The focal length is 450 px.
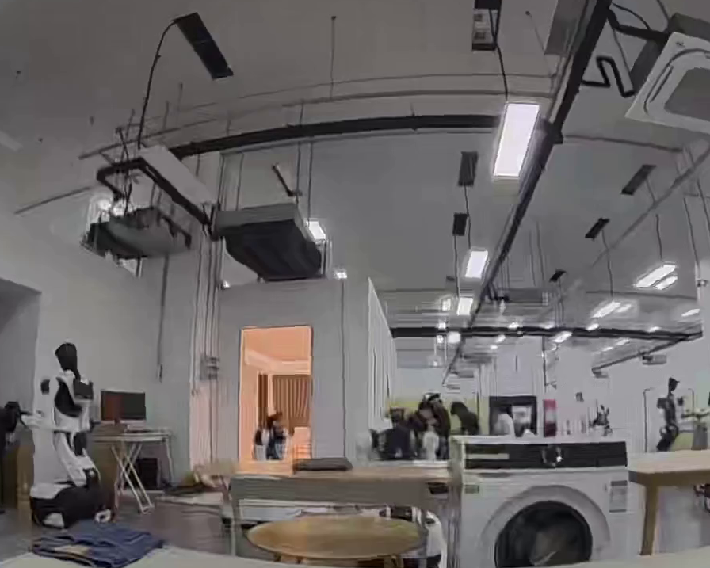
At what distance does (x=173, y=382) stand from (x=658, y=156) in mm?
8416

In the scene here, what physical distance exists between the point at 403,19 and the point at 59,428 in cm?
534.8

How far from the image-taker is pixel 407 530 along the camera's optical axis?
1663 millimetres

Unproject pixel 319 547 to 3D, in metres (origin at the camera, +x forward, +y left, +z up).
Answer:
(1.447, 0.130, -0.957)

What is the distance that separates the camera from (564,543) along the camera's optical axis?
48.62 inches

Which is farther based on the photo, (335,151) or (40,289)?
(335,151)

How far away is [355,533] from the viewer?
1667 mm

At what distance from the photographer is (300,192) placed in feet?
27.270

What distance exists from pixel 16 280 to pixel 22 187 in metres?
3.255

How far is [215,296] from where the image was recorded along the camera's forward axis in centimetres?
678.8

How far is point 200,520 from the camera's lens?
3597 mm

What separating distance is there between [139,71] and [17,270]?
2932mm

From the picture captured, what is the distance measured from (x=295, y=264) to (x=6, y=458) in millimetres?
4453

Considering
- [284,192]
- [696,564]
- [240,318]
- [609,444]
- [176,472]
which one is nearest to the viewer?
[696,564]

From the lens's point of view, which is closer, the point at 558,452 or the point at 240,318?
the point at 558,452

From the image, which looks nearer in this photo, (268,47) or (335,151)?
(268,47)

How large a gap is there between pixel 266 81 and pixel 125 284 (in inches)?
132.39

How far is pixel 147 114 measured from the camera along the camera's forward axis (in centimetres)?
603.6

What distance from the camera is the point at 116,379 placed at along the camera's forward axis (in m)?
5.369

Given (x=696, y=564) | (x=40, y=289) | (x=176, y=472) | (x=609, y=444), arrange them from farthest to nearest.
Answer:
(x=176, y=472), (x=40, y=289), (x=609, y=444), (x=696, y=564)

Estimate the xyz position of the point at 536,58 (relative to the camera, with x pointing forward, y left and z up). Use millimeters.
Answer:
(5073, -2200, 2950)

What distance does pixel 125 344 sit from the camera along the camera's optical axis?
5.691 metres

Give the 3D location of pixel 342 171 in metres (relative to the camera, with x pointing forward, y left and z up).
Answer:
(7.856, 0.204, 1.982)
